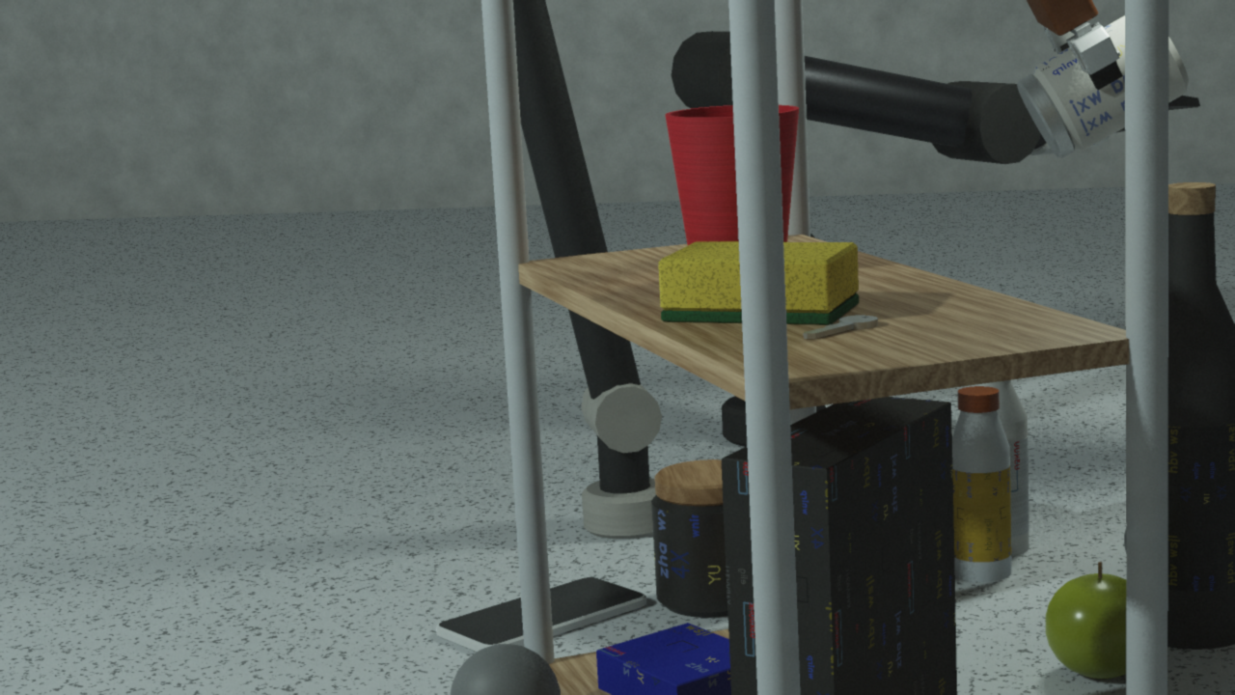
- Can you tell me which is farther away, the box at pixel [667, 664] or the key at pixel [843, 326]?
= box
- How far from the camera would you say the bottle at pixel [981, 488] is, in metres? Leave out the unit.
= 1.45
- Depth-wise, which is further back, point [138, 654] or point [1178, 42]?
= point [1178, 42]
- Give me the difference in range between point [639, 514] and point [698, 678], the first being farther. Use metres. Leave out the unit.
= 0.41
- From the key at pixel [843, 326], how far is point [698, 678], in metres? Leave out the unit.
= 0.30
- Which is at a greater distance from the camera, the phone at pixel [566, 607] or point [506, 165]?
= phone at pixel [566, 607]
- Say the depth of point [505, 49]. Use metres. Leave out the unit.
= 1.23
